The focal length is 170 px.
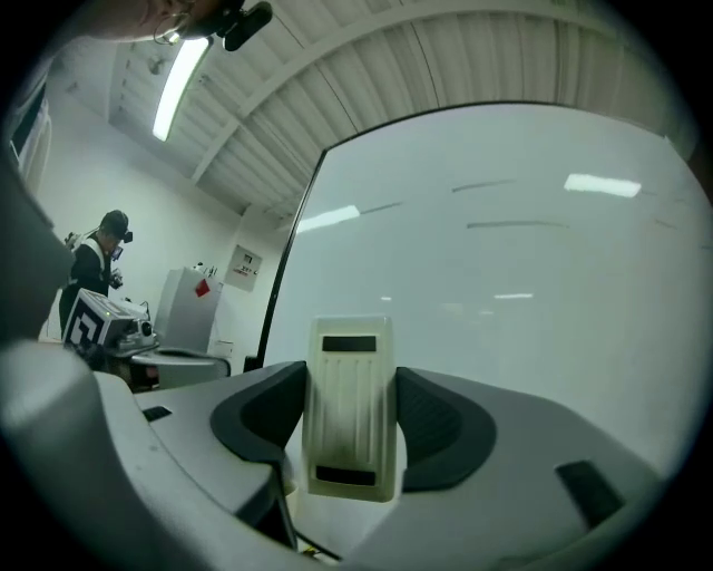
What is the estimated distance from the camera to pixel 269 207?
235.6cm

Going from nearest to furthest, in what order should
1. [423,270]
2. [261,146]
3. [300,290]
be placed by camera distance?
[423,270] → [300,290] → [261,146]

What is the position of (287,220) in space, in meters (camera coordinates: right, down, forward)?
(-1.122, -1.051, 2.552)

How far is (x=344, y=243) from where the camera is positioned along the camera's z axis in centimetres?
24.4

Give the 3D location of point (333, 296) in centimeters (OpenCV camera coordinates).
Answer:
(-3.0, 1.6, 22.2)

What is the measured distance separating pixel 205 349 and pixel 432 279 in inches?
84.97

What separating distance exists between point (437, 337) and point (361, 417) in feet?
0.34

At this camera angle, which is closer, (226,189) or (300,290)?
(300,290)

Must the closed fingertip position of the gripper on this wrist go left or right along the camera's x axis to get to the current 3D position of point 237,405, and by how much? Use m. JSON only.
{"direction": "left", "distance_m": 0.034}

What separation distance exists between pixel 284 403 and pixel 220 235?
8.731ft

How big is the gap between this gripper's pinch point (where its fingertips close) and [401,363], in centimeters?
7.5

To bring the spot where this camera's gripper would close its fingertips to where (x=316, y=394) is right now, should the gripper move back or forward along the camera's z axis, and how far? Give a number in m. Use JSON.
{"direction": "back", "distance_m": 0.024}

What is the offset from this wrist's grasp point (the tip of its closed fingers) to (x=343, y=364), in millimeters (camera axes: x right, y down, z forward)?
(0, -8, -17)

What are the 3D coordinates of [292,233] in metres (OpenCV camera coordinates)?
(-0.131, -0.104, 0.325)

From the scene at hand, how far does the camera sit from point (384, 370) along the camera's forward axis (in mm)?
86

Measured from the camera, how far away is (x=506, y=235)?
0.14 m

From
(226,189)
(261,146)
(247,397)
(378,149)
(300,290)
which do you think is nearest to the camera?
(247,397)

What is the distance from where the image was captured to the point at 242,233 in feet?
6.91

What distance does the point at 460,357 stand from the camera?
0.13 metres

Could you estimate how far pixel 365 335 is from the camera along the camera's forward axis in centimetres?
9.6

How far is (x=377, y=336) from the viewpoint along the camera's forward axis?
95 millimetres

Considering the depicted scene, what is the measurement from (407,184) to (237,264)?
2.48 meters

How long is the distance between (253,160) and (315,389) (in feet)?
7.85

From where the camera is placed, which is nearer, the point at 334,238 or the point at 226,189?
the point at 334,238

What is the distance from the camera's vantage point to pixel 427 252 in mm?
179

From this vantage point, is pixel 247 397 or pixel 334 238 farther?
pixel 334 238

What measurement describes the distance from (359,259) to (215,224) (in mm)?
2617
